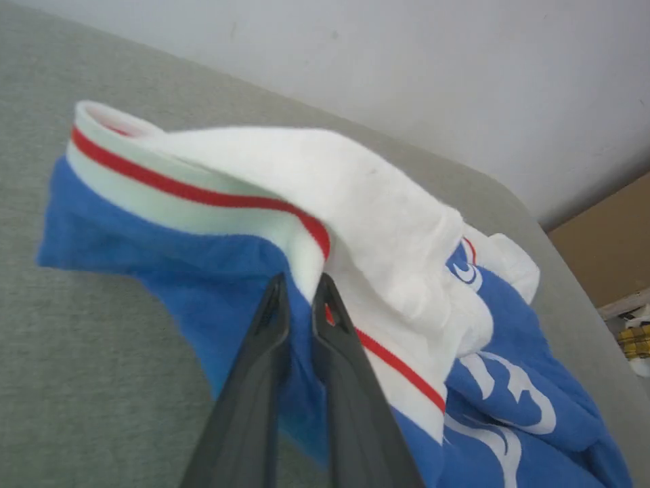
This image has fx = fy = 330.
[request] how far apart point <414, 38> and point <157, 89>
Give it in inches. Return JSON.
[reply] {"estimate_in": 14.7}
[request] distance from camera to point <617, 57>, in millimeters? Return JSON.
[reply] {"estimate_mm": 555}
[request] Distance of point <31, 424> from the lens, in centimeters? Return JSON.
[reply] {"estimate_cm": 10.6}
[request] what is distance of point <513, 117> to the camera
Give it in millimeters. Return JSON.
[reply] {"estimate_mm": 630}
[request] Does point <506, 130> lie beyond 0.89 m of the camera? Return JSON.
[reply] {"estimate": false}
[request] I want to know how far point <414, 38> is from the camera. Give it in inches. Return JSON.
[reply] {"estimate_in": 18.2}
